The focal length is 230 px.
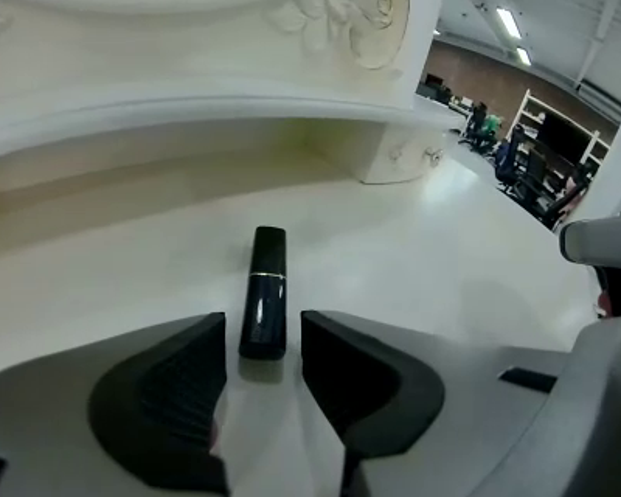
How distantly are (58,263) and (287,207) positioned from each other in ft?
0.565

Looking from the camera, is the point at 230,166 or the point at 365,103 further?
the point at 230,166

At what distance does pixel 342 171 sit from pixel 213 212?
6.13 inches

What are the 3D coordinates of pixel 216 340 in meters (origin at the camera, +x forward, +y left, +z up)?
(0.089, 0.036, -0.038)

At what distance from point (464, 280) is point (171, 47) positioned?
0.310 m

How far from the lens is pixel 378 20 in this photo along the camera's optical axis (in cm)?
20.3

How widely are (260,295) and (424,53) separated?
529 millimetres

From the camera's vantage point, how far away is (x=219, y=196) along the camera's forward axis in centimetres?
17.8

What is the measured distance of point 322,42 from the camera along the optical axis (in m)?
0.199

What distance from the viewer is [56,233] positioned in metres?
0.105

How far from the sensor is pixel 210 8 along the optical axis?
0.113 metres

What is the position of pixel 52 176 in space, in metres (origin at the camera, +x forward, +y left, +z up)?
(0.122, 0.221, 0.052)

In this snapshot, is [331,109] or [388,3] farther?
[388,3]

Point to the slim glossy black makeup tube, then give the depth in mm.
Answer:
(264, 286), 126 mm

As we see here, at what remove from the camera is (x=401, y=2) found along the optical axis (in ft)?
0.664

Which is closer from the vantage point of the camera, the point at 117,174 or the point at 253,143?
the point at 117,174

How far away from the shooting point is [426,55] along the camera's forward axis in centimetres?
36.6

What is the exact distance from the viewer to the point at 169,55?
0.127m
